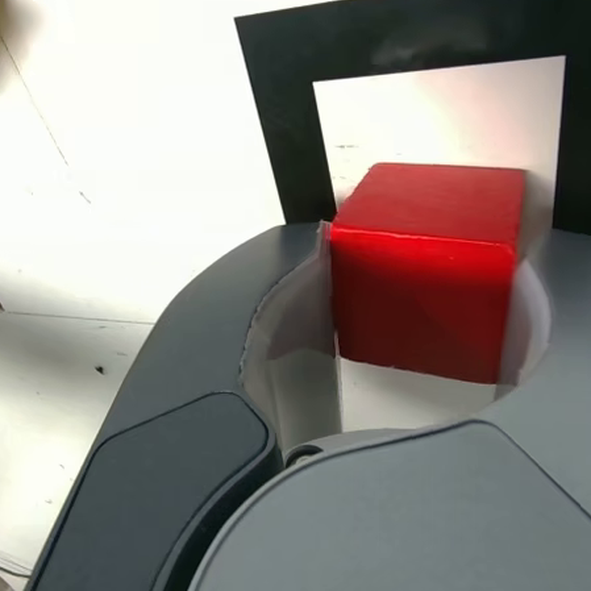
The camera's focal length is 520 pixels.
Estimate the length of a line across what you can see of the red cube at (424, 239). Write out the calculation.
Physical size ≈ 5.4 cm
Endpoints: (411, 370), (432, 166)
Size in the image = √((432 − 411)² + (370 − 166)²) = 205 px
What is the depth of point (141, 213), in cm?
18.3
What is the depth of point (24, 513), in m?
0.425
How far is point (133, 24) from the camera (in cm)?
14.1
